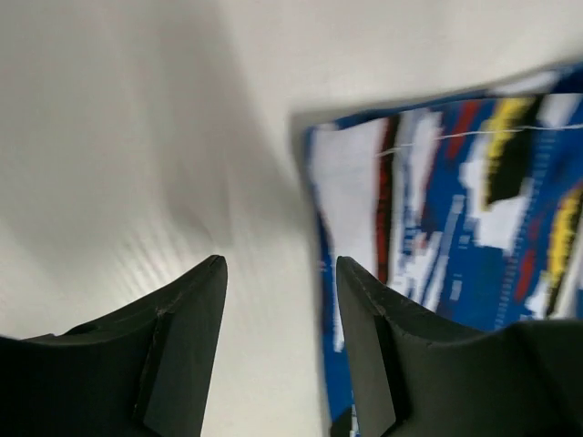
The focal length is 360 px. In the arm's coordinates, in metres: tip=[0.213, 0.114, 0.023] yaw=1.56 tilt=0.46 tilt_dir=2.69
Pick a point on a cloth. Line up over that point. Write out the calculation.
Cloth: pixel (452, 195)
Spot straight below the gripper: (274, 244)
Offset right in the image ≈ 0.085 m
Offset up in the image ≈ 0.017 m
Image right, in the arm's axes = (cos(yaw), sin(yaw)) = (cos(1.56), sin(1.56)) = (0.011, 1.000)
Image up, in the arm's axes = (-sin(yaw), cos(yaw)) = (-1.000, 0.011)
Move = offset right · image right + offset up · image up = 0.085 · (0.011, 1.000) + 0.017 · (-1.000, 0.011) = (-0.016, 0.085) m
Goal = tip + move = (0.213, 0.114) + (-0.016, 0.085) = (0.197, 0.199) m
Length of the move = √((-0.016)² + 0.085²) = 0.086 m
Lined up already (within 0.02 m)? 0.086 ≥ 0.02, so no
